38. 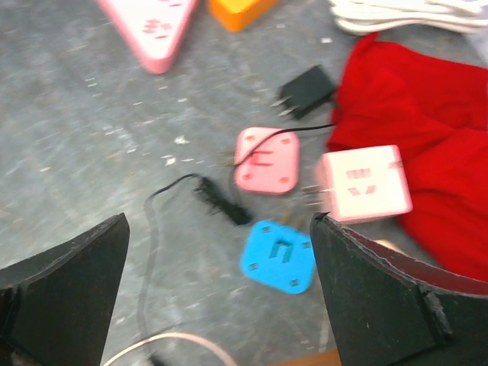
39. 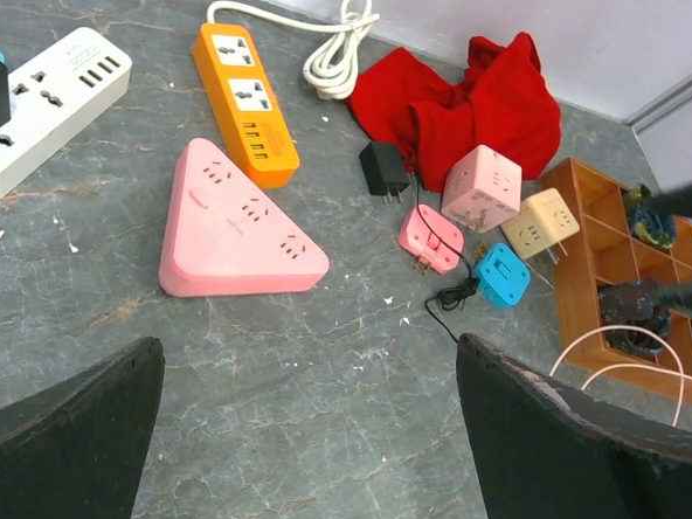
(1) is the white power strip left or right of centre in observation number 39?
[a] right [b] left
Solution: b
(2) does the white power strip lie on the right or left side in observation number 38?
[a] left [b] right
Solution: b
